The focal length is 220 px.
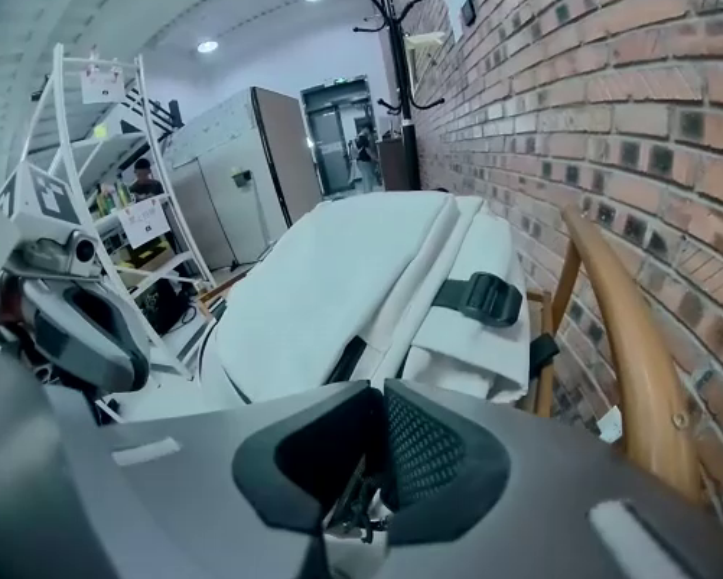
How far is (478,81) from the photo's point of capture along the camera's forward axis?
1.824 ft

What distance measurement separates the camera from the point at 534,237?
521mm

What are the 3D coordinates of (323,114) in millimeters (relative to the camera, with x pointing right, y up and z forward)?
(-978, 4138, 4281)

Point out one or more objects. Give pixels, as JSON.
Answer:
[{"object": "rack tags", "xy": [100, 83]}]

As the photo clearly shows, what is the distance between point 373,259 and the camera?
7.61 inches

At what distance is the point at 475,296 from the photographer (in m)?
0.124

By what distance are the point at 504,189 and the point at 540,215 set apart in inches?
8.83

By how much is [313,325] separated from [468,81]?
3.703 feet

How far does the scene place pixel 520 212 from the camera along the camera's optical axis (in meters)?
0.569

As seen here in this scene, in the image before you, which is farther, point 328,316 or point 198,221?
point 198,221

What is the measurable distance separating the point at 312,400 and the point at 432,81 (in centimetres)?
185.1

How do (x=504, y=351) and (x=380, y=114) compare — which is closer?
(x=504, y=351)

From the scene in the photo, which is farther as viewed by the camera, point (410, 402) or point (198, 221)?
point (198, 221)

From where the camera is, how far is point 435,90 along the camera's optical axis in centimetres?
107.3

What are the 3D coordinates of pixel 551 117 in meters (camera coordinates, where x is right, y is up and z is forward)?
(0.439, 0.399, 0.307)

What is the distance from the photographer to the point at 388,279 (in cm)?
16.8

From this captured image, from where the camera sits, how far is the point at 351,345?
14.8 centimetres

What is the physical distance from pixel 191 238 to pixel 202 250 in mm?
1591
